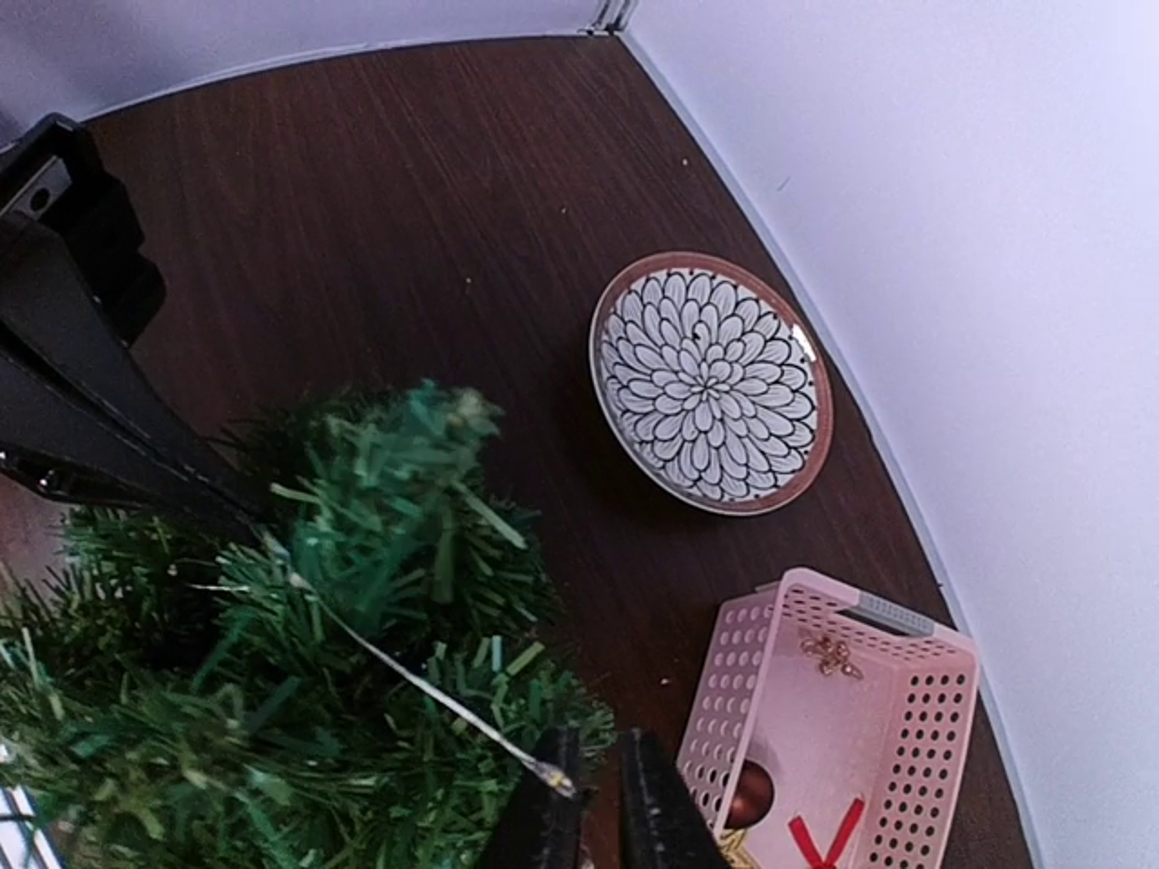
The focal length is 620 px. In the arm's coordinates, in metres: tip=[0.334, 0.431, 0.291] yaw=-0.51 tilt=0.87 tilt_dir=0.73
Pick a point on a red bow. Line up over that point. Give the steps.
Red bow: at (799, 828)
Going straight down, the gripper lands at: (430, 694)
Error right in the picture ≈ 0.265 m
Error up in the picture ≈ -0.116 m
Picture right, in the arm's axes = (cos(yaw), sin(yaw)) = (cos(-0.51), sin(-0.51)) = (0.873, -0.488)
Picture up, in the arm's axes = (-sin(yaw), cos(yaw)) = (0.488, 0.873)
Move = error right × picture right + error up × picture up = 0.265 × (0.873, -0.488) + (-0.116) × (0.488, 0.873) = (0.175, -0.231) m
New position = tip + move = (0.334, 0.431) + (0.175, -0.231) = (0.509, 0.200) m
Distance to move = √(0.175² + (-0.231)²) = 0.290 m
Lined up before the move (within 0.02 m)? 0.290 ≥ 0.02, so no
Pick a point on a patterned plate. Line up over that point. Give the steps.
Patterned plate: at (710, 379)
Going straight down, the gripper lands at: (430, 694)
Error right in the picture ≈ 0.192 m
Error up in the picture ≈ 0.228 m
Picture right, in the arm's axes = (cos(yaw), sin(yaw)) = (cos(-0.51), sin(-0.51)) = (0.873, -0.488)
Picture up, in the arm's axes = (-sin(yaw), cos(yaw)) = (0.488, 0.873)
Move = error right × picture right + error up × picture up = 0.192 × (0.873, -0.488) + 0.228 × (0.488, 0.873) = (0.279, 0.105) m
New position = tip + move = (0.334, 0.431) + (0.279, 0.105) = (0.613, 0.536) m
Distance to move = √(0.279² + 0.105²) = 0.298 m
Lined up before the move (within 0.02 m)? 0.298 ≥ 0.02, so no
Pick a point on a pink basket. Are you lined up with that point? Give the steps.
Pink basket: at (879, 737)
Going straight down, the gripper lands at: (430, 694)
Error right in the picture ≈ 0.349 m
Error up in the picture ≈ -0.057 m
Picture right, in the arm's axes = (cos(yaw), sin(yaw)) = (cos(-0.51), sin(-0.51)) = (0.873, -0.488)
Picture up, in the arm's axes = (-sin(yaw), cos(yaw)) = (0.488, 0.873)
Move = error right × picture right + error up × picture up = 0.349 × (0.873, -0.488) + (-0.057) × (0.488, 0.873) = (0.277, -0.220) m
New position = tip + move = (0.334, 0.431) + (0.277, -0.220) = (0.611, 0.211) m
Distance to move = √(0.277² + (-0.220)²) = 0.354 m
Lined up (within 0.02 m)? 0.354 ≥ 0.02, so no
